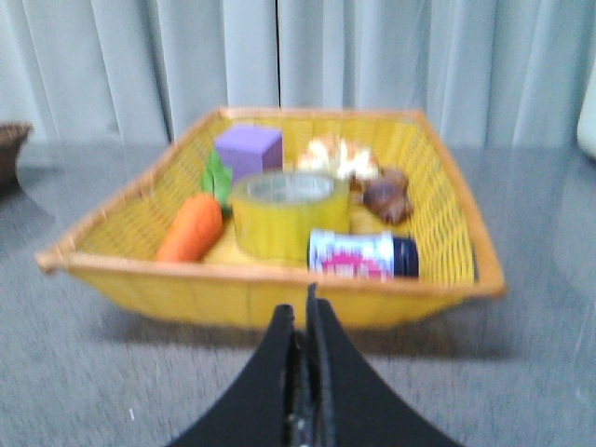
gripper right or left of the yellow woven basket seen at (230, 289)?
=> right
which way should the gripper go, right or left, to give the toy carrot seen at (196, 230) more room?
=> right
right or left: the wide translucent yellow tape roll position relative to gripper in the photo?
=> left
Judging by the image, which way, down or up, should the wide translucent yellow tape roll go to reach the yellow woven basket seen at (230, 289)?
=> down
